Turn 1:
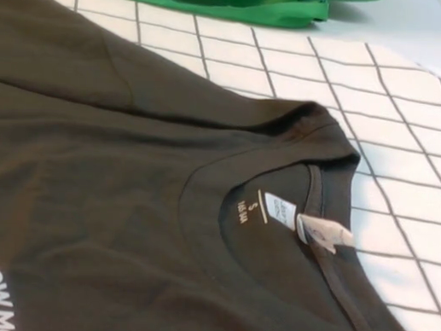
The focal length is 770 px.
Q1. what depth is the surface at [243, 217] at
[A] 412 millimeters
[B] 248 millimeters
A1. A

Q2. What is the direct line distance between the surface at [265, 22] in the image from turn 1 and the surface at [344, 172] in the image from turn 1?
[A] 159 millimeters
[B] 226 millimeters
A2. B

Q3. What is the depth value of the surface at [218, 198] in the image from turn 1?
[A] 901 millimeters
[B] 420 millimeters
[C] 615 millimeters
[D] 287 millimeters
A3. B

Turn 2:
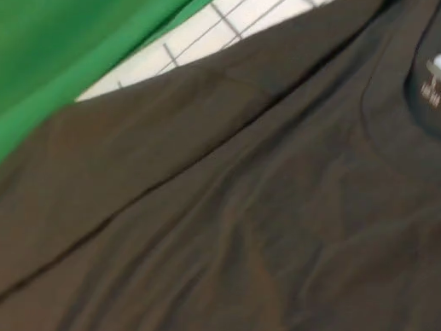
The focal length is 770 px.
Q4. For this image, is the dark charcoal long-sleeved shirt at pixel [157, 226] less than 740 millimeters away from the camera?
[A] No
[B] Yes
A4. B

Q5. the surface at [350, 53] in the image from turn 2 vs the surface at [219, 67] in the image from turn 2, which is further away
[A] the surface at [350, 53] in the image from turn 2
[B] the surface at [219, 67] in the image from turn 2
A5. B

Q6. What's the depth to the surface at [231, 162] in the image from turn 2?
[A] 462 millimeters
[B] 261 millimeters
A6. A

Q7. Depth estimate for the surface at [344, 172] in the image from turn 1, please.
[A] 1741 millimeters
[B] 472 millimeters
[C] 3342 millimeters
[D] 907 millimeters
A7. B

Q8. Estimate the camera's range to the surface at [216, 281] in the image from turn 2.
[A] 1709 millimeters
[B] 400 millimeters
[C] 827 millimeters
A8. B

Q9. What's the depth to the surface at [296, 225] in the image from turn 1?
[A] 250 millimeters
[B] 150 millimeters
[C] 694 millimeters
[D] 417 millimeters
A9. D

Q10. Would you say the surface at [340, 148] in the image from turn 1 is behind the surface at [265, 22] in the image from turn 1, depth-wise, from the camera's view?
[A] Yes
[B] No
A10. B

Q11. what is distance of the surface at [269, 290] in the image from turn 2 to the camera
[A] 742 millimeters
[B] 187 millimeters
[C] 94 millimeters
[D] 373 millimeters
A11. D

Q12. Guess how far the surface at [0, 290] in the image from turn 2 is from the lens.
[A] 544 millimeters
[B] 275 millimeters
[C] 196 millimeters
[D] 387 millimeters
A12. A

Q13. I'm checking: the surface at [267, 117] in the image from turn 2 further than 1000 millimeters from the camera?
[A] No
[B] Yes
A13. A

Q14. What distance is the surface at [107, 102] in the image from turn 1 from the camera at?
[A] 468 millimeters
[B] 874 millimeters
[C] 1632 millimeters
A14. A

